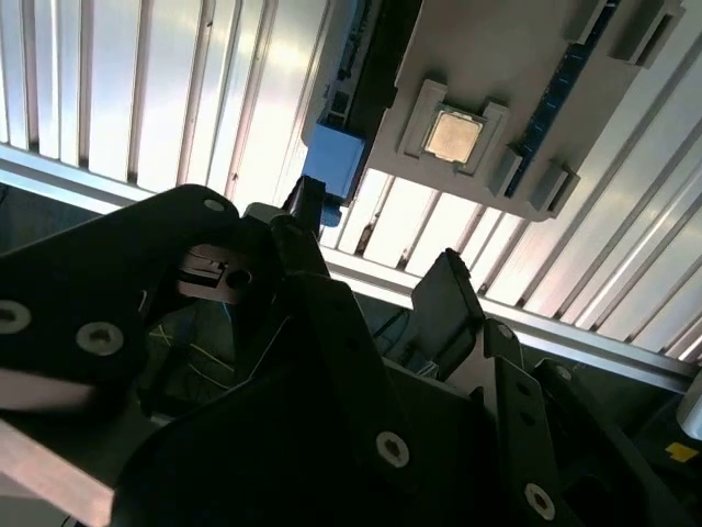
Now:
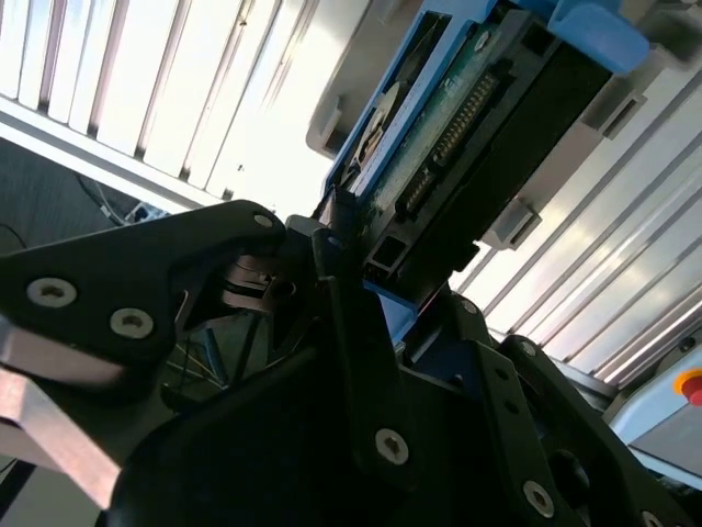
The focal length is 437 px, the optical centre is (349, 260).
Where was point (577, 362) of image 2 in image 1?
[642, 341]
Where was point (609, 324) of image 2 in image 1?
[674, 292]
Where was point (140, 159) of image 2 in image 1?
[135, 184]
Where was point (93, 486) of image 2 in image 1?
on the gripper
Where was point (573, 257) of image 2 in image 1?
[617, 221]
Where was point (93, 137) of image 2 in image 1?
[86, 169]
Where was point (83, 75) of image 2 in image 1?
[64, 107]
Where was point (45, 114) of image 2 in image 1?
[37, 153]
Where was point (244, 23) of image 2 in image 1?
[210, 24]
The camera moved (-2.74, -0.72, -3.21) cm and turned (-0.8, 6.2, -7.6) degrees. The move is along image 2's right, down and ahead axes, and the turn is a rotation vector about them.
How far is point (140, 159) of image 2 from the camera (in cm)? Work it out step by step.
Match in image 1: (135, 184)
Lens distortion: small
Corrected for the turn = (135, 184) rotated by (0.8, -6.2, 7.6) degrees = (86, 140)
Disparity in x = 86 − 140 = -54 px
Pixels from centre = 86 − 349 = -263 px
Depth = (focal length × move right − pixels from centre × move ahead) / disparity = (437 × (-2.74) − (-263) × (-3.21)) / (-54) = (-1197.38 − 844.23) / (-54) = -2041.61 / (-54) = 37.8 cm
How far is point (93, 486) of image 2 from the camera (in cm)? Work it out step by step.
Match in image 1: it moves with the camera, so can't triangulate
Depth ≈ 6.4 cm
